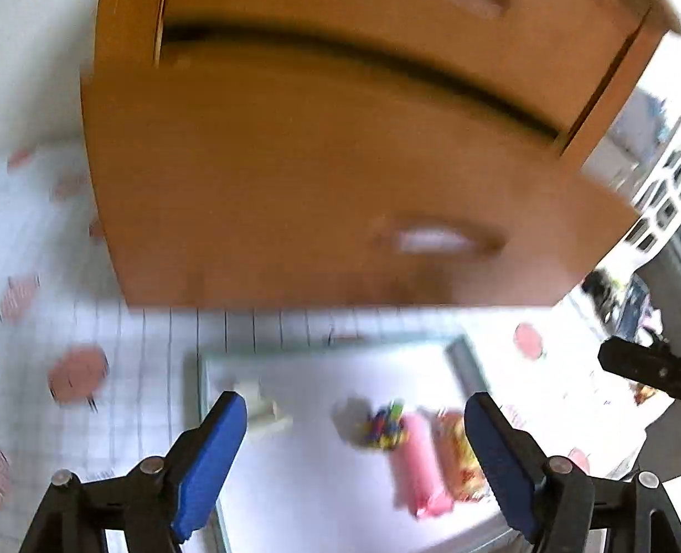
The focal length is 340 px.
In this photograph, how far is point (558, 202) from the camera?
0.595 ft

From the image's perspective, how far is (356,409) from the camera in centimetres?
31.0

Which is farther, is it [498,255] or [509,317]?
[509,317]

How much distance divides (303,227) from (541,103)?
0.855ft

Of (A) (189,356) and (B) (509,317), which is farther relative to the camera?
(B) (509,317)

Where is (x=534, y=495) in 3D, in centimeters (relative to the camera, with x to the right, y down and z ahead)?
(4.5, 5.0, 5.7)

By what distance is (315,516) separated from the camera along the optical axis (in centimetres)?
23.2

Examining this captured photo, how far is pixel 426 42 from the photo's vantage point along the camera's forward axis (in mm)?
202

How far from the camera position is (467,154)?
146mm

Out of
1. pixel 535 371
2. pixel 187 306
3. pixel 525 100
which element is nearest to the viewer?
pixel 187 306

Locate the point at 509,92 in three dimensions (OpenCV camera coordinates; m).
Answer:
(0.143, -0.164, 0.239)

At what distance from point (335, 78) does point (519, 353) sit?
44.4 cm

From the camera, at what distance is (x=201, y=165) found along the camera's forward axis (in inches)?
4.91

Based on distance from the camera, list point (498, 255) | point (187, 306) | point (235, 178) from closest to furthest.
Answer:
point (235, 178), point (187, 306), point (498, 255)

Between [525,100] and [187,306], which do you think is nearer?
[187,306]

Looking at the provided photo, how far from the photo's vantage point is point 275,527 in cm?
21.7

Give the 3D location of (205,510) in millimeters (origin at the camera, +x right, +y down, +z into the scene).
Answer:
(-36, 59, 68)

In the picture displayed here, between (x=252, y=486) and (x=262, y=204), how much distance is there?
0.226 m

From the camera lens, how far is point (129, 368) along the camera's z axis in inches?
10.60

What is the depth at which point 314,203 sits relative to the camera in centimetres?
15.4

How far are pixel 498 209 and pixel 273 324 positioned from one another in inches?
9.80

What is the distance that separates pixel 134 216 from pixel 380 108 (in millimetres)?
116

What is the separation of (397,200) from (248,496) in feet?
0.817
